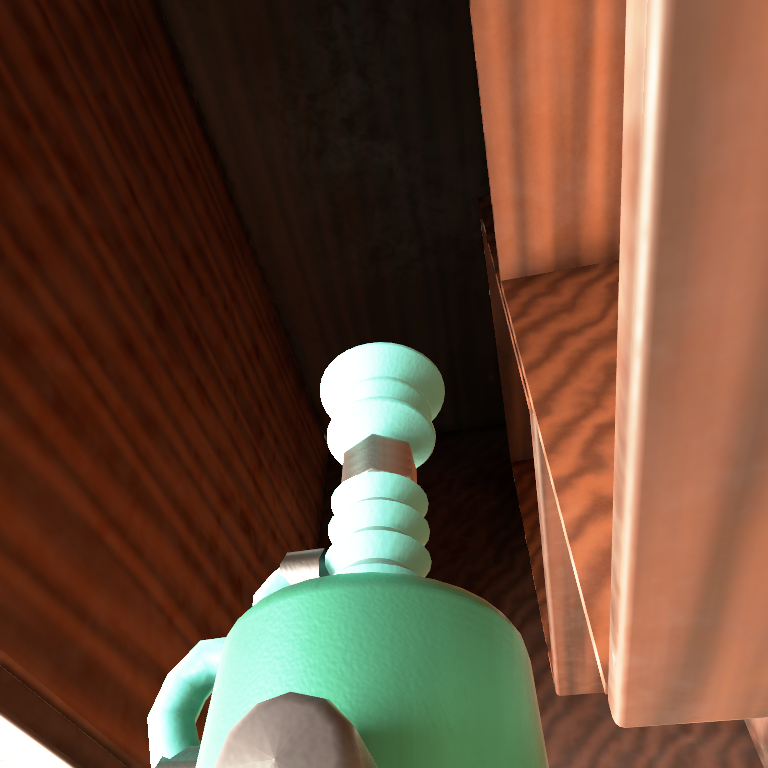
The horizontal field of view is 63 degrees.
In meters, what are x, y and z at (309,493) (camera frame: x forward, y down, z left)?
(1.421, 0.250, 0.170)

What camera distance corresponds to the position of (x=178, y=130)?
1.015 m

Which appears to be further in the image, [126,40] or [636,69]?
[126,40]

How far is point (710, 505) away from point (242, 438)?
0.920m

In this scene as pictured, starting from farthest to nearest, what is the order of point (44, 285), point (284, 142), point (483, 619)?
point (284, 142) > point (44, 285) > point (483, 619)

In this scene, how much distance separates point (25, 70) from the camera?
65.2cm

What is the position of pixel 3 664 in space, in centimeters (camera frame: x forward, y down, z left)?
(51.1, 23.1, 31.3)

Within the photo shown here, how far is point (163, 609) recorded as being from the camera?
2.463 ft

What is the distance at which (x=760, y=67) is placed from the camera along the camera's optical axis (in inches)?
5.56

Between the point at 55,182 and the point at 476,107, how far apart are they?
72.4 centimetres

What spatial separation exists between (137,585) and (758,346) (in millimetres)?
692

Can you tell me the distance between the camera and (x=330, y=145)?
3.755 feet

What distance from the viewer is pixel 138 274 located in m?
0.816

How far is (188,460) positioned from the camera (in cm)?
87.2

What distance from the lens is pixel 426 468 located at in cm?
152.1

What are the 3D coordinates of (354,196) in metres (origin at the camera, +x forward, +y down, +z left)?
(1.206, -0.364, 0.057)

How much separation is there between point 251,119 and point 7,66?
1.756 ft

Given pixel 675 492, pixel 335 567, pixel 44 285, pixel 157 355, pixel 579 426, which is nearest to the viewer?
pixel 335 567

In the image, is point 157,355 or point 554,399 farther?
point 157,355

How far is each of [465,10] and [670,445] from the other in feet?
3.298

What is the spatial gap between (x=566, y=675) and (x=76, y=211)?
36.76 inches

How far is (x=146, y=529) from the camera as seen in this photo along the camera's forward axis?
74.1cm

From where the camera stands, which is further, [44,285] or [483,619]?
[44,285]
